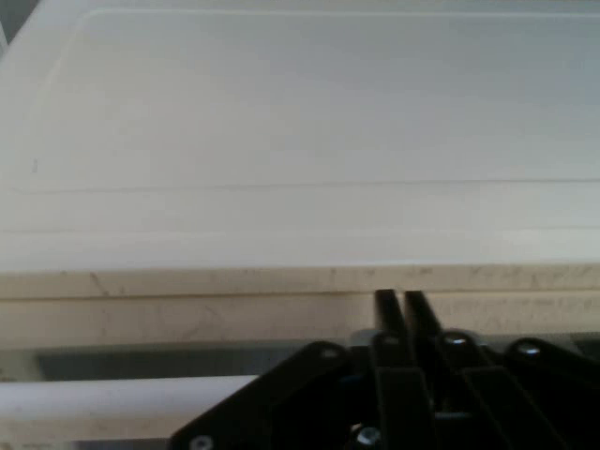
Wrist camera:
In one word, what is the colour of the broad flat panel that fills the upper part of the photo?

White

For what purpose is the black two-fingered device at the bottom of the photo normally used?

Gripping and holding objects

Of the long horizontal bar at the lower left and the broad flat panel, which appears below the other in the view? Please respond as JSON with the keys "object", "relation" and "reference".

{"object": "horizontal bar", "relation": "below", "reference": "broad flat panel"}

farther from camera: the point at (x=37, y=289) or the point at (x=396, y=122)? Answer in a sentence.

Of the point at (x=37, y=289) and the point at (x=396, y=122), the one with the larger depth is the point at (x=396, y=122).

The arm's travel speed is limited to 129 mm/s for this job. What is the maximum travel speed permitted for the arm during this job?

The maximum permitted travel speed is 129 mm/s.

